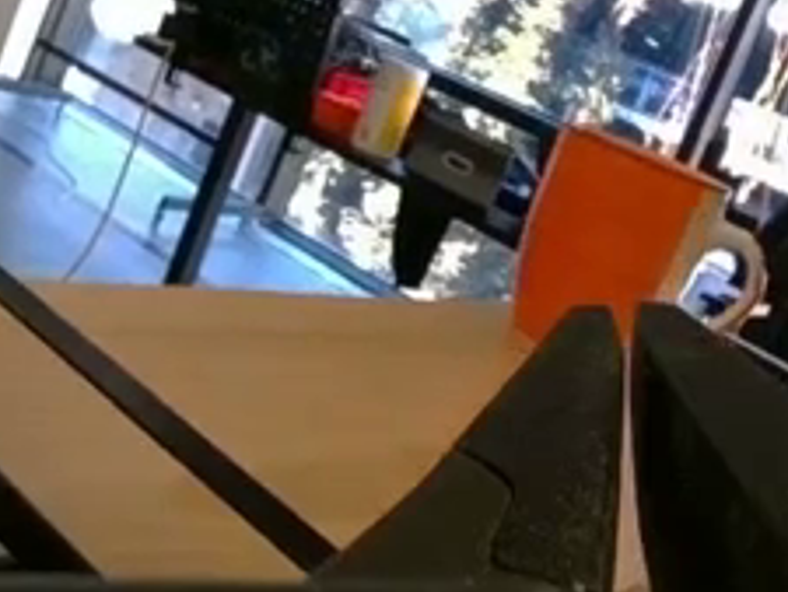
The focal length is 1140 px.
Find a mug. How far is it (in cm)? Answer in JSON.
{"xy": [628, 211], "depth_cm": 55.9}
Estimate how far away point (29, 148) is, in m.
3.832
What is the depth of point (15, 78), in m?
4.183
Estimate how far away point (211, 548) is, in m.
0.250
